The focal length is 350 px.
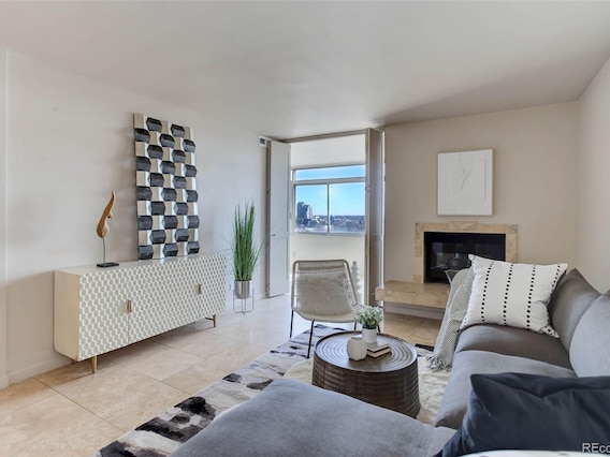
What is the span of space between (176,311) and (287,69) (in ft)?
7.91

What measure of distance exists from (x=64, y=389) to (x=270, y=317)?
215cm

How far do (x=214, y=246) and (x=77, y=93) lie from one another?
6.87 feet

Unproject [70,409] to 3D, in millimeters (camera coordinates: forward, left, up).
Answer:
(2229, 1483, -1144)

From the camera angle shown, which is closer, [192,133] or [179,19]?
[179,19]

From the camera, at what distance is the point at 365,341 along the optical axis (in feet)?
7.05

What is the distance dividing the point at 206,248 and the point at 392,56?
2913 mm

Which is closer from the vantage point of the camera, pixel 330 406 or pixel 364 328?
pixel 330 406

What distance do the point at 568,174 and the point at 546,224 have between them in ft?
1.83

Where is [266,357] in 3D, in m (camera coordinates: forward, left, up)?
(2.98, 0.32, -1.10)

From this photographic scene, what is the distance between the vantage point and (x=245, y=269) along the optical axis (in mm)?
4370

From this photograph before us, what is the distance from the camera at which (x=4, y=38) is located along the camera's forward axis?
238 cm

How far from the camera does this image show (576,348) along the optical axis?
5.54 feet

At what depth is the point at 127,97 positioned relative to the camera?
11.0 ft

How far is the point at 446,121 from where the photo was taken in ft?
13.7

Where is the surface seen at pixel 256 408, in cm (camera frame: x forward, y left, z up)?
(130, 18, -66)

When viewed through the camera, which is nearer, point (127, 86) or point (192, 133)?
point (127, 86)

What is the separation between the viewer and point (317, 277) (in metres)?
3.44

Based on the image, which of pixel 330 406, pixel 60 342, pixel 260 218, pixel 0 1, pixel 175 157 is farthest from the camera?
pixel 260 218

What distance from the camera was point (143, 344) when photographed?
11.0 ft

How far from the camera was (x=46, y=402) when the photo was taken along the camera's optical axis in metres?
2.31

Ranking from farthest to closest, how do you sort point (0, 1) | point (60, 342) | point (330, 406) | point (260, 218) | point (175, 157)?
1. point (260, 218)
2. point (175, 157)
3. point (60, 342)
4. point (0, 1)
5. point (330, 406)

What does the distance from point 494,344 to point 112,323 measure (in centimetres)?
277
